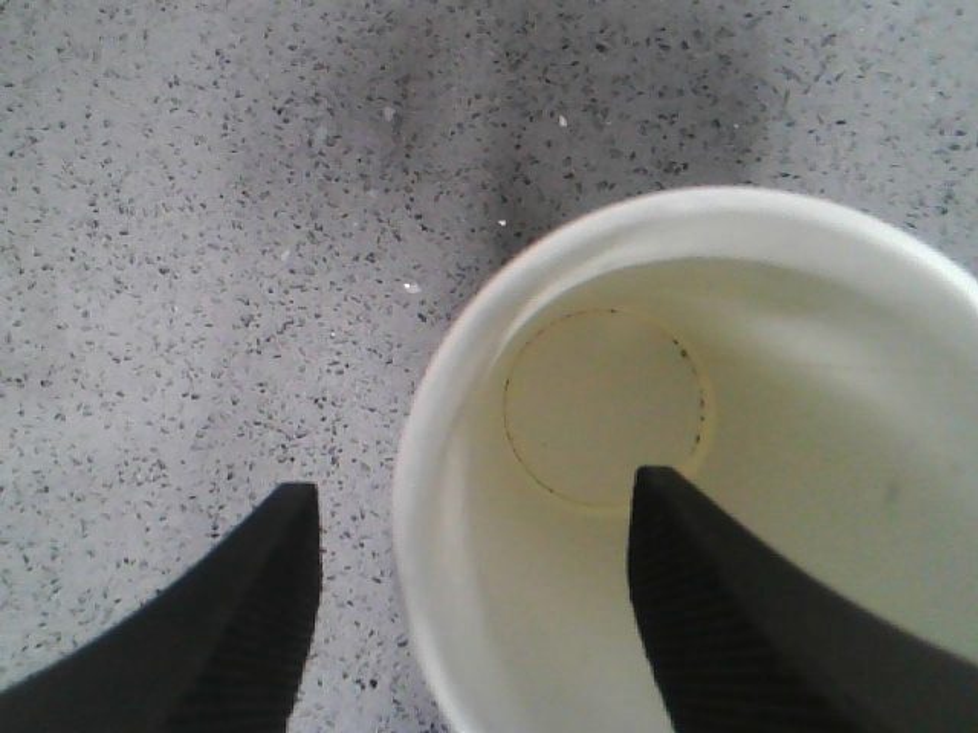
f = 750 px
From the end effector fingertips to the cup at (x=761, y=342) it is 8.1 centimetres.
